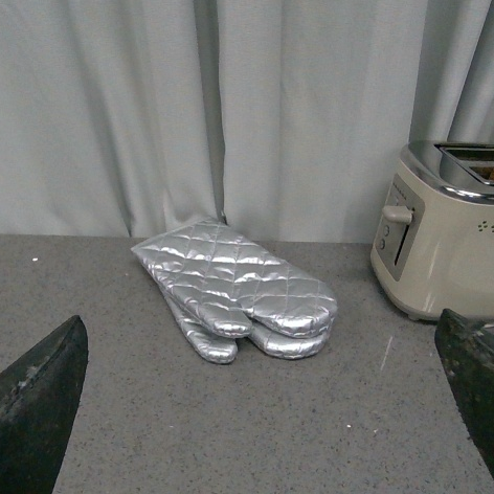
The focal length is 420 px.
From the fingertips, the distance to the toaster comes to 16.7 inches.
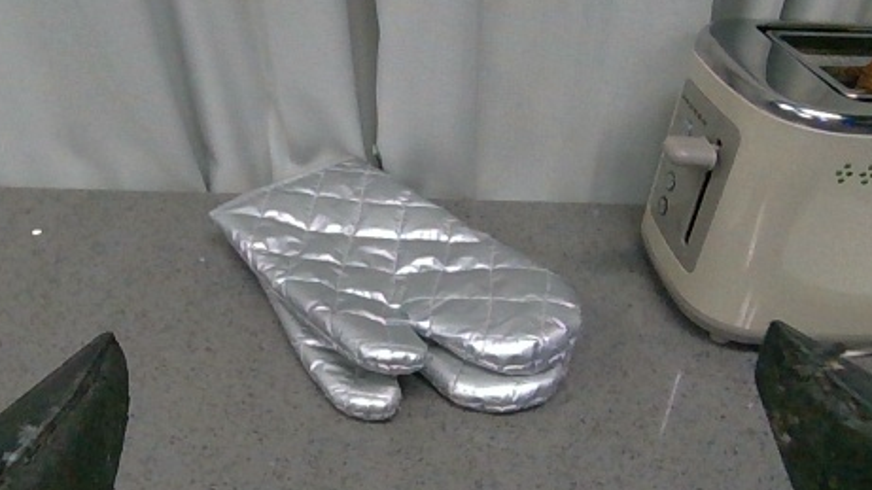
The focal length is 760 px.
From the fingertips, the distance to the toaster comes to 16.8 inches.
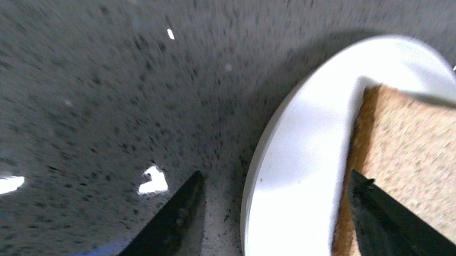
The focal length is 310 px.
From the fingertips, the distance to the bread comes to 4.8 inches.
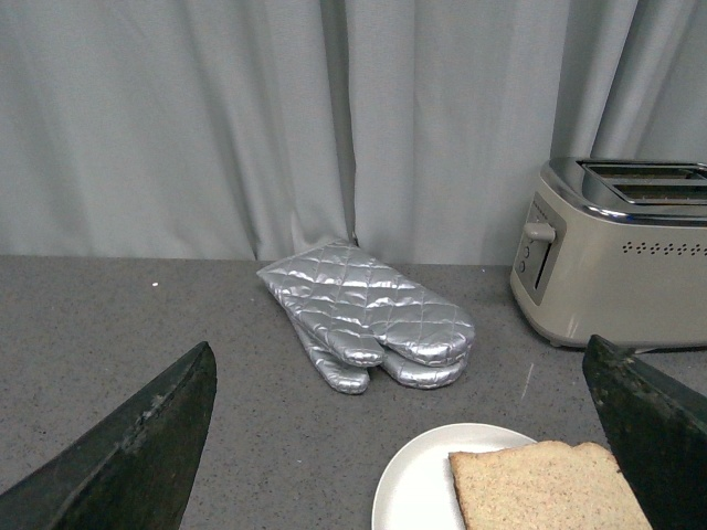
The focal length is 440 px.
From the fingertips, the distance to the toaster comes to 16.6 inches.
